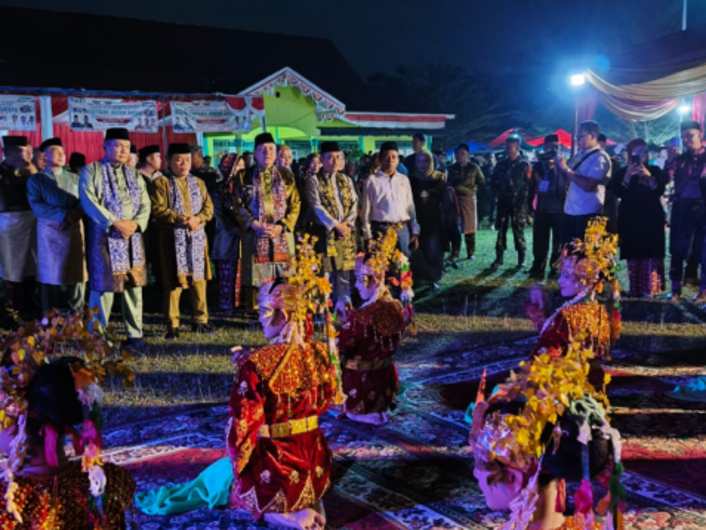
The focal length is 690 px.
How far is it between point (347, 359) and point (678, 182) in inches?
223

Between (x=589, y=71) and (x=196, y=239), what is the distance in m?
5.18

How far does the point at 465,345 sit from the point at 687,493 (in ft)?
9.50

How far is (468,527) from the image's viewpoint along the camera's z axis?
3.03 m

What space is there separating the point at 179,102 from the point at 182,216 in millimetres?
5011

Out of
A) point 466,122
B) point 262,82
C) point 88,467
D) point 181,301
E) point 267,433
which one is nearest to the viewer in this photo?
point 88,467

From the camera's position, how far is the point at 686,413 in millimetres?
4455

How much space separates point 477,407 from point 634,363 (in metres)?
3.96

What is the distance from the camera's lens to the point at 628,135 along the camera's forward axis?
3419 cm

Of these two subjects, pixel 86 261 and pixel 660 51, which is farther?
pixel 660 51

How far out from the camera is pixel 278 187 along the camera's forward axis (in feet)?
21.9

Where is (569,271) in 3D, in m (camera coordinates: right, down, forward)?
(1.34, 0.04, 4.32)

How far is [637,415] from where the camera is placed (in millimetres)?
4431

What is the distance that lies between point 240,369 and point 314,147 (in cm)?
1539

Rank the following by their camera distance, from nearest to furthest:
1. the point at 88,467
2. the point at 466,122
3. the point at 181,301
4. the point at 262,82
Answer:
the point at 88,467
the point at 181,301
the point at 262,82
the point at 466,122

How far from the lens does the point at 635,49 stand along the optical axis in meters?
8.69

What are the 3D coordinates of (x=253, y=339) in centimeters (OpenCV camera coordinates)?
(-92, 69, 632)

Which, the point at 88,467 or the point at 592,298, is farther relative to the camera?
the point at 592,298

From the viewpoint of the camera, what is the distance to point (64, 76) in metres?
18.4

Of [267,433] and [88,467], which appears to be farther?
[267,433]

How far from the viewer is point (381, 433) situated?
4170 millimetres

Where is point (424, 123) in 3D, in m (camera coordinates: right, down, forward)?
(2.22, -4.44, 21.75)

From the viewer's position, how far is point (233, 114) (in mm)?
11180
